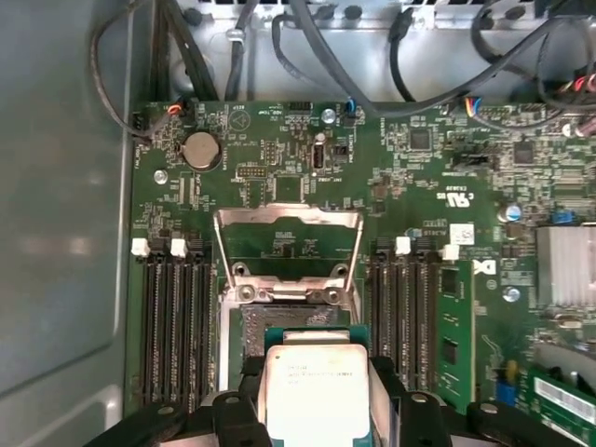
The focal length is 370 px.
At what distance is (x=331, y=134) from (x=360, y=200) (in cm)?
4.1

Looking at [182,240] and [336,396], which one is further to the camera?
[182,240]

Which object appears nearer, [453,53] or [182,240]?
[182,240]

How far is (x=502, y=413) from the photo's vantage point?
0.336ft

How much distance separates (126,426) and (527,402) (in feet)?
0.583

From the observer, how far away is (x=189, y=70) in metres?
0.223

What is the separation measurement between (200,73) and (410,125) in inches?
5.03

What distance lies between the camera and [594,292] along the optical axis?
0.627 ft

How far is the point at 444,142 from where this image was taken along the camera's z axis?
207 millimetres

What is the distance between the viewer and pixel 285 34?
0.746 ft

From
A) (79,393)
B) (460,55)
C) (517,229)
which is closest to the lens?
(79,393)

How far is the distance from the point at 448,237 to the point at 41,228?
0.193 m

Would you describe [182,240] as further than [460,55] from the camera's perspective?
No

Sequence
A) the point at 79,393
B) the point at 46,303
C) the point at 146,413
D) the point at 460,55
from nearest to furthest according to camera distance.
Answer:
1. the point at 146,413
2. the point at 46,303
3. the point at 79,393
4. the point at 460,55

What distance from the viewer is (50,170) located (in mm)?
146

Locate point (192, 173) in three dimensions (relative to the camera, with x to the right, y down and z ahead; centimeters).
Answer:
(-5.8, -3.0, 20.8)

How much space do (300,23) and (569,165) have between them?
16.8 cm

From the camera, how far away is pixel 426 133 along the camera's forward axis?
0.208m

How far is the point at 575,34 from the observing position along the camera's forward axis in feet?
0.670

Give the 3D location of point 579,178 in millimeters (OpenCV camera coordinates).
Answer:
(159, -28, 204)

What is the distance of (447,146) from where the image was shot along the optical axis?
0.207 meters

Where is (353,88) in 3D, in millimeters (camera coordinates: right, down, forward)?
(27, -66, 176)

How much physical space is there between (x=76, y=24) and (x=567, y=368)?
25.9 cm
